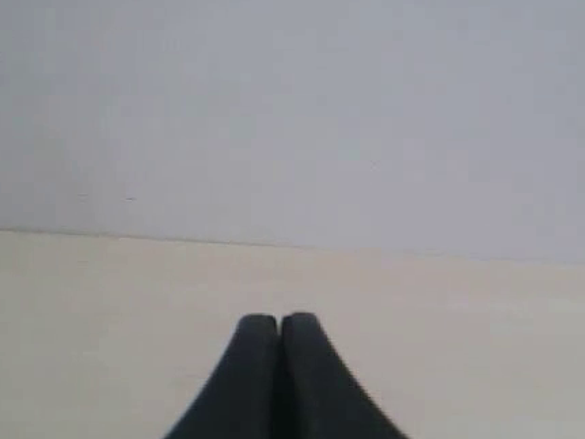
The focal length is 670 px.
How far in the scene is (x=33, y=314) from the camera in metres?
0.51

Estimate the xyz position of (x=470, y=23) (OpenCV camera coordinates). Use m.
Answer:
(0.122, -0.134, 0.458)

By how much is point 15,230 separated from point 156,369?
0.18 m

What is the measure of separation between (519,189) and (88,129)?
353 millimetres

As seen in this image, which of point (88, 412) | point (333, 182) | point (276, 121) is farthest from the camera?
point (333, 182)

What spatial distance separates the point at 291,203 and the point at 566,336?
0.823 ft

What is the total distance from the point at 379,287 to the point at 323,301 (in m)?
0.05

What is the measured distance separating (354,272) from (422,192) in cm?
9.2

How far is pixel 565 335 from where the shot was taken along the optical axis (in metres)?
0.57

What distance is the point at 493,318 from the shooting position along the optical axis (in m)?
0.57

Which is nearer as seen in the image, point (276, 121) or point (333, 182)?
point (276, 121)

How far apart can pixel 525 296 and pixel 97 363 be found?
362 millimetres

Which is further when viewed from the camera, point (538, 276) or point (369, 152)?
point (538, 276)

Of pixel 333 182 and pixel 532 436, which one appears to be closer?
pixel 532 436

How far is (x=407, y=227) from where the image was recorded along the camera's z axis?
23.31 inches

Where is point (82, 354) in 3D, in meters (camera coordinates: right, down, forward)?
(-0.152, 0.097, 0.488)

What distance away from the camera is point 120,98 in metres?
0.47

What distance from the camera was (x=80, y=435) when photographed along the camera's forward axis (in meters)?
0.44

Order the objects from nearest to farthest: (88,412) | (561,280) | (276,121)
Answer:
1. (88,412)
2. (276,121)
3. (561,280)

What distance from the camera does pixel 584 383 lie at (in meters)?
0.54

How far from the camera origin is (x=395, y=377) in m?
0.51

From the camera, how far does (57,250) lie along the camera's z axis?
0.55 meters

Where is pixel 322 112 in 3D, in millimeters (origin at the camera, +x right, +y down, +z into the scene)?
(22, -81, 499)
